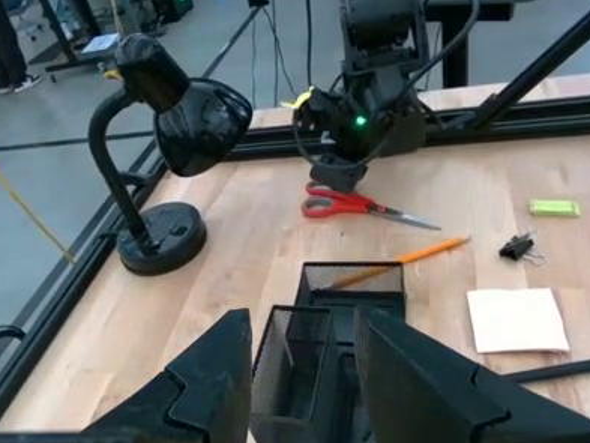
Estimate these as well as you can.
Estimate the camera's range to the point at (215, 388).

The point at (215, 388) appears at a camera distance of 0.07 meters.

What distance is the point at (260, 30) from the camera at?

The depth of the point at (260, 30) is 4.07 meters.

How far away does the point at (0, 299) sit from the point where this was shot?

In this image, the depth of the point at (0, 299) is roughly 2.04 meters.

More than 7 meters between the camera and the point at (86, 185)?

Nope.

